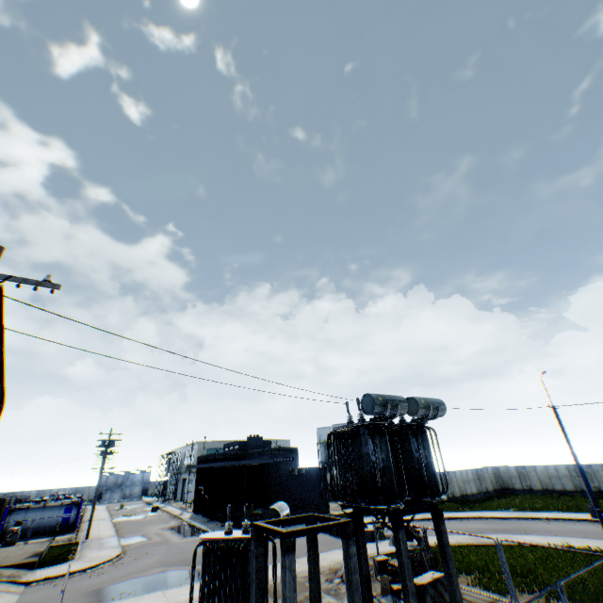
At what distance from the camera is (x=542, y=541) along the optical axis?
19.6 meters

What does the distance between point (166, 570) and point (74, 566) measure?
22.7 feet

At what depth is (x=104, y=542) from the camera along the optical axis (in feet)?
89.6

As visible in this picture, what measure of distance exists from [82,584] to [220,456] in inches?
877

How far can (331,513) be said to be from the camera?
1361 inches

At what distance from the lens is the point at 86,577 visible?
18828 millimetres

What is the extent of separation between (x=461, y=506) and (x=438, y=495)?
30.5 m

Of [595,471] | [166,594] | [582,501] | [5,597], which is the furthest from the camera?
[595,471]

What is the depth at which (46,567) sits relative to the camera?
20.6 m

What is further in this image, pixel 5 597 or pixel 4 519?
pixel 4 519

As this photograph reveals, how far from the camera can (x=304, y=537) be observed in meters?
25.4

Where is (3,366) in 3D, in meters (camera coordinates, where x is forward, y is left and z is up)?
(24.73, 24.46, -5.37)

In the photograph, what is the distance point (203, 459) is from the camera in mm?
43375

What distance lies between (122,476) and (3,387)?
211 ft

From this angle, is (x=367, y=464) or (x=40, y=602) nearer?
(x=367, y=464)

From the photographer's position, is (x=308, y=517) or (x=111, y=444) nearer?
(x=308, y=517)

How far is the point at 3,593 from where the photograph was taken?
1623 cm

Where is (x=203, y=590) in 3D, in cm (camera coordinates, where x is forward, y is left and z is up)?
(1126, 364, -1078)

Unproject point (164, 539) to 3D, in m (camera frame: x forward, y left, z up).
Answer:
(27.94, 12.70, -22.04)

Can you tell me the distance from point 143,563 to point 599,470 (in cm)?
4758

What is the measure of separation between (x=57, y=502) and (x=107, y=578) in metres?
24.2

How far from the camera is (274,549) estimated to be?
11.9 metres

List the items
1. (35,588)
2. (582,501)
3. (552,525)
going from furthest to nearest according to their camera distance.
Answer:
(582,501) > (552,525) > (35,588)
